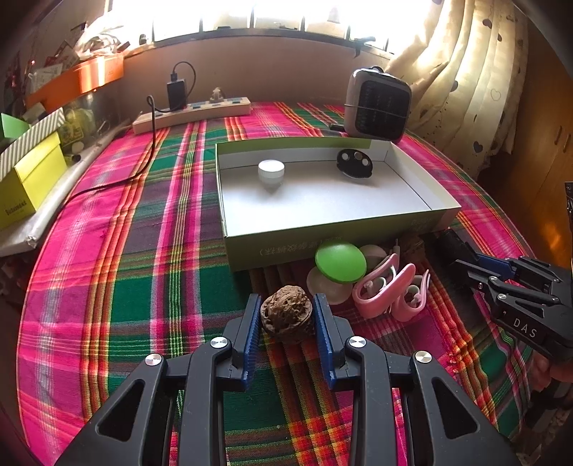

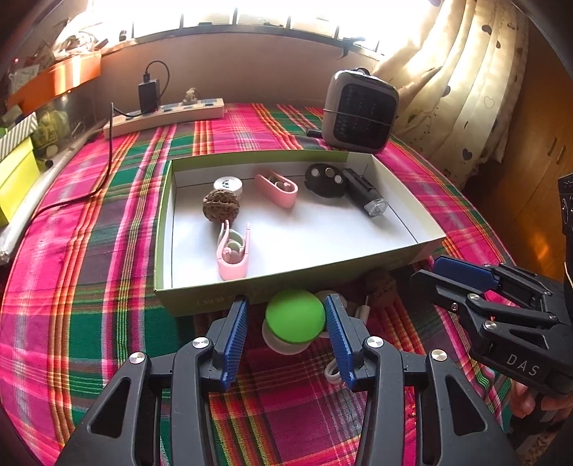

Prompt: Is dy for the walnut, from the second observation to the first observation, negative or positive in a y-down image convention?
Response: positive

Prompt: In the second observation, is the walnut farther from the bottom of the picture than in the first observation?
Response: yes

